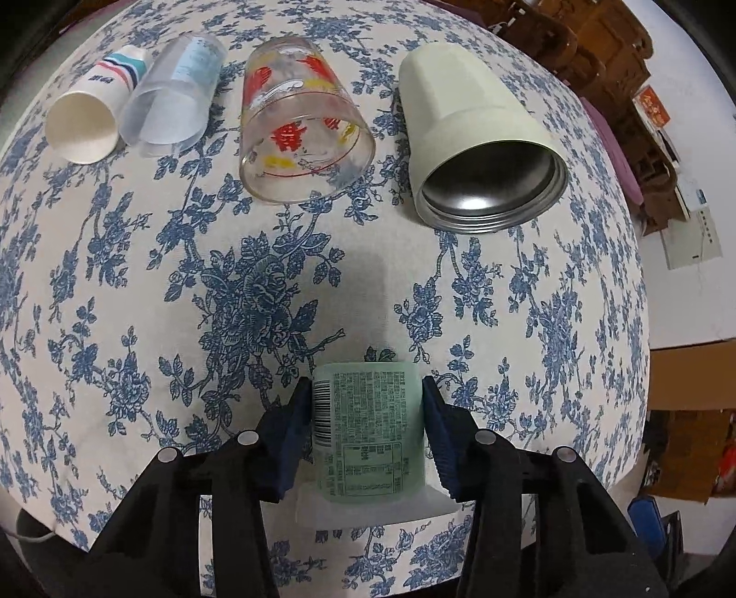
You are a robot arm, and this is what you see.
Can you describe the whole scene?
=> A two-fingered black gripper holds a labelled, pale green container over a table covered with a patterned cloth. Four cups or tumblers lie on their sides in a row toward the far side of the table. Wooden furniture and a white wall can be seen beyond the table.
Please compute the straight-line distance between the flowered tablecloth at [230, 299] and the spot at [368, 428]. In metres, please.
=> 0.090
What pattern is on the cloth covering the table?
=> Blue flowers and leaves on white
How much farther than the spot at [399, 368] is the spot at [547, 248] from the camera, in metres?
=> 0.100
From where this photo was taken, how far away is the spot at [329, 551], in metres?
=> 0.123
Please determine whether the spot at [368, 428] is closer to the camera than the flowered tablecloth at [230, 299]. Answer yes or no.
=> Yes.
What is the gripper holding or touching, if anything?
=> The gripper has a pale green container with a printed label and a barcode between its fingers.
